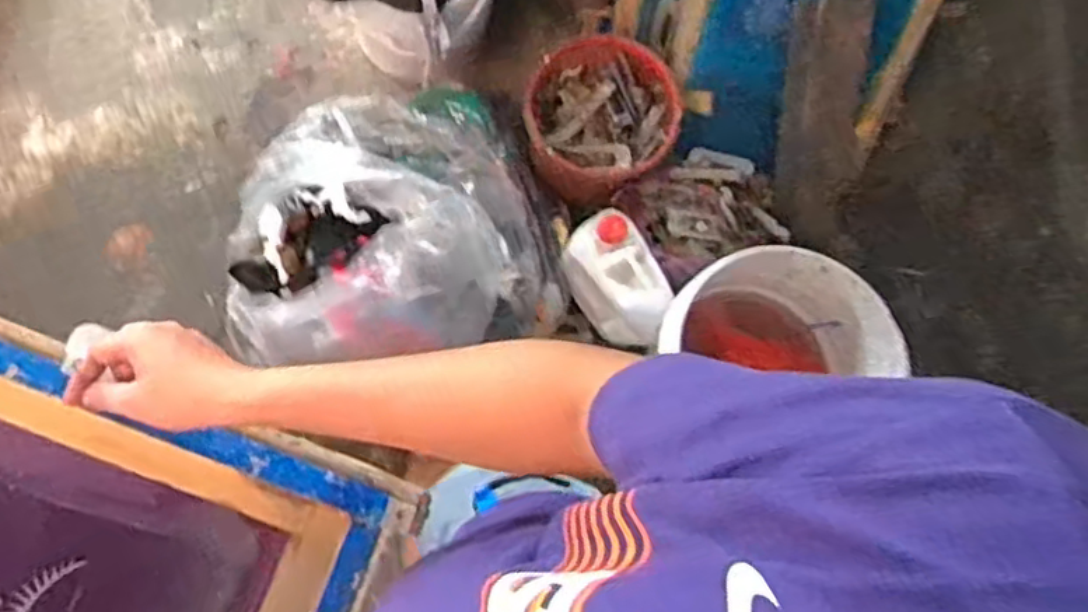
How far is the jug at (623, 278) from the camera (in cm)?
136.3
